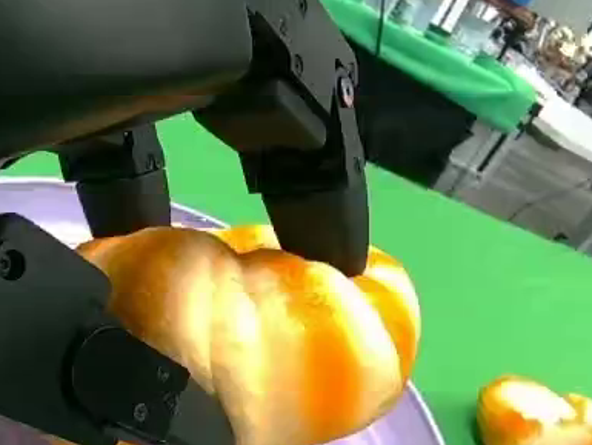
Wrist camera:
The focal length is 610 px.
Checking point (451, 133) against point (337, 136), the farther from the camera turns out to be point (451, 133).
The real-world distance between point (403, 136) and point (357, 244) is approximately 79.4 cm.
The camera depth at point (403, 136) is 92.2 cm.
A straight line from point (451, 133) to point (337, 136) would be 82.4 cm long.
Depth comparison of point (385, 46) and point (357, 244): the farther is point (385, 46).
